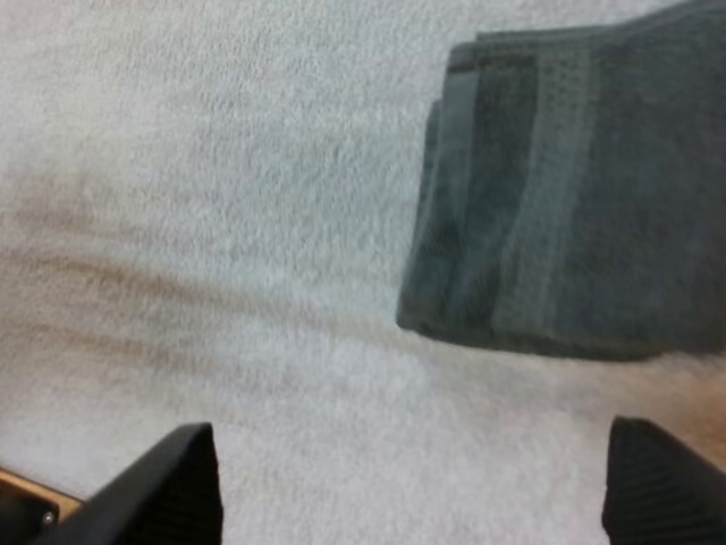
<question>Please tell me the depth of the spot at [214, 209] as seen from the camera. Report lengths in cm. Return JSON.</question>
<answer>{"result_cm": 39.3}</answer>
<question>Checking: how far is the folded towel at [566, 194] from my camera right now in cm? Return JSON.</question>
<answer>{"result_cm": 28.5}</answer>
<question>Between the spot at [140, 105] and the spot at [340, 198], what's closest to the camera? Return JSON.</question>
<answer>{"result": "spot at [340, 198]"}</answer>
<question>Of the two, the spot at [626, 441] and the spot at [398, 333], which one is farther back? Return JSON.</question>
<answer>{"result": "spot at [398, 333]"}</answer>
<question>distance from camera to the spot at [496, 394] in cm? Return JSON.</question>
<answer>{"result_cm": 30.0}</answer>
